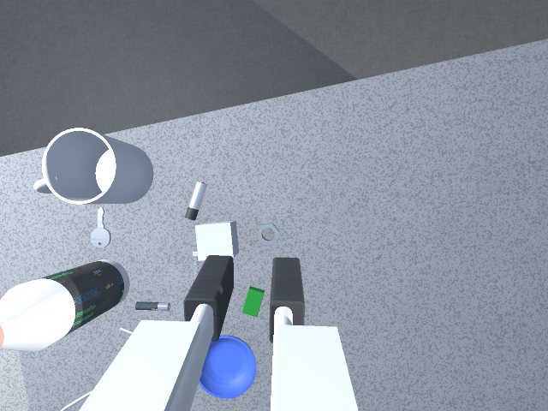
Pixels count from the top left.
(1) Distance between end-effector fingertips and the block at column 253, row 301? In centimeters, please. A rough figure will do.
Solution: 31 cm, roughly.
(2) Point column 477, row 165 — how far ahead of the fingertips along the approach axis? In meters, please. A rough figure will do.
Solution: 0.31 m ahead.
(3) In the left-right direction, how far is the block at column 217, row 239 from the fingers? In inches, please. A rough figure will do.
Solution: That's 3 in left.
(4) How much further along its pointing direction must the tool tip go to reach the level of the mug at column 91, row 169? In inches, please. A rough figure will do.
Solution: 12 in forward.
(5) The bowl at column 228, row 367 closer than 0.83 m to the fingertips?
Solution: yes
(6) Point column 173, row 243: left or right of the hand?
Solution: Point column 173, row 243? left.
